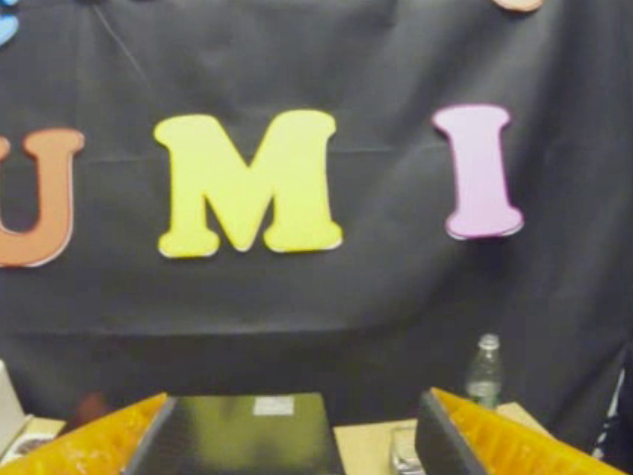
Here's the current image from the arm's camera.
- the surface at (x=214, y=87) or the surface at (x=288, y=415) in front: The surface at (x=288, y=415).
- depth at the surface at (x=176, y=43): 82 centimeters.
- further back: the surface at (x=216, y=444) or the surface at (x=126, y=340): The surface at (x=126, y=340).
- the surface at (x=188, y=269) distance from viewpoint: 87 centimeters.
